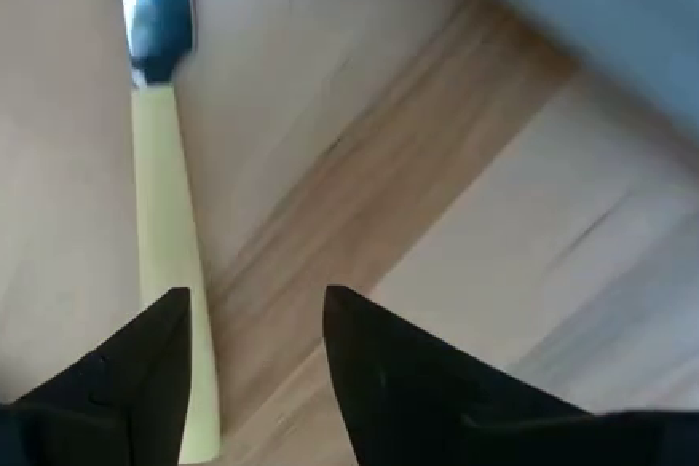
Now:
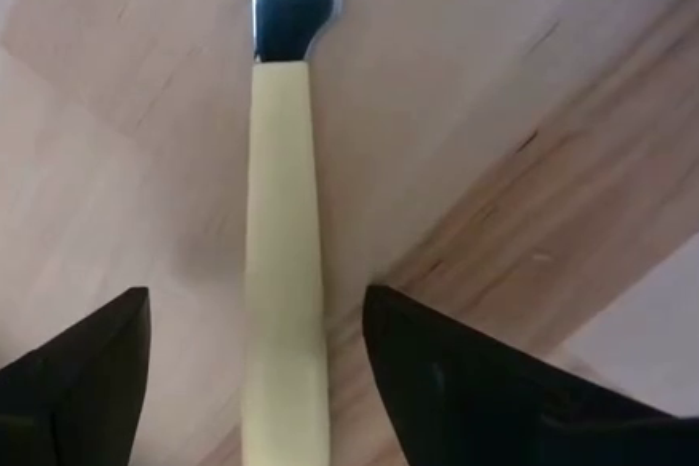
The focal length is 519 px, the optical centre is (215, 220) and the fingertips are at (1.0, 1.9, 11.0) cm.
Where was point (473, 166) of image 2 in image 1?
[299, 163]
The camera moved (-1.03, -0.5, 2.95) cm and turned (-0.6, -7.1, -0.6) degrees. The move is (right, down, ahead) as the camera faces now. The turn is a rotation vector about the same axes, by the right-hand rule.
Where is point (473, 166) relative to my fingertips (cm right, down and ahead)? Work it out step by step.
In image 1: (299, 163)
Lens distortion: small
Without the rotation = (299, 163) rotated by (0.6, 7.1, 0.6) degrees = (367, 157)
Disparity in x = 367 - 473 = -106 px
Pixels from centre = 367 - 215 = 152 px
Depth = (focal length × move right - pixels from centre × move ahead) / disparity = (519 × (-1.03) - 152 × 2.95) / (-106) = (-534.57 - 448.4) / (-106) = -982.97 / (-106) = 9.3 cm
Right of the camera = (x - centre x) × depth / focal length = (473 - 215) × 9.3 / 519 = 4.6 cm
Down from the camera = (y - centre y) × depth / focal length = (166 - 220) × 9.3 / 519 = -1.0 cm
Offset = (right, down, depth) - fingertips = (4.6, -1.0, 9.3) - (1.0, 1.9, 11.0) = (3.6, -2.9, -1.7) cm
Between the fingers? no
